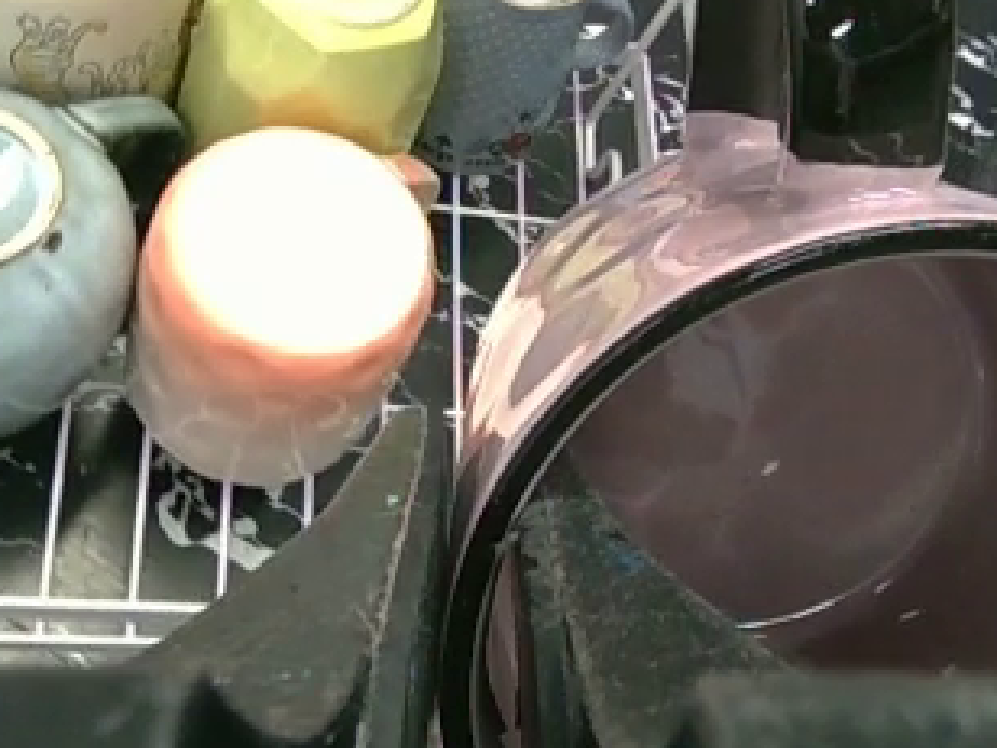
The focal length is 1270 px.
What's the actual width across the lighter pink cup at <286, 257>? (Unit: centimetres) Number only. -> 7.7
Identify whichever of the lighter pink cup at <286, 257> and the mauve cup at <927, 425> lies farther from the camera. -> lighter pink cup
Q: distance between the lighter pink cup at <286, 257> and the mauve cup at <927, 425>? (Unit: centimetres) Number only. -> 22.3
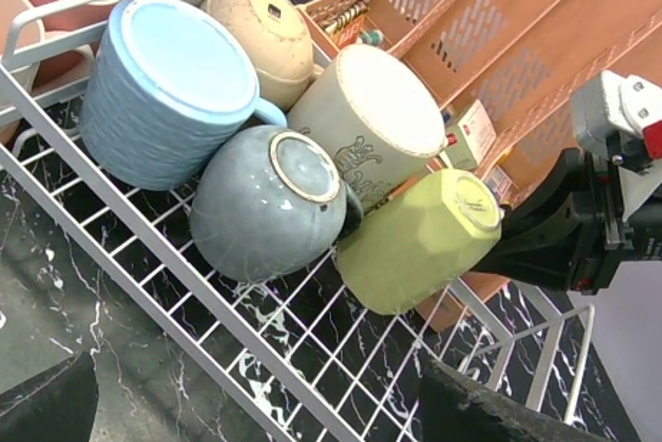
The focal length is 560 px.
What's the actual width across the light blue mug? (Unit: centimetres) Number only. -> 11.8
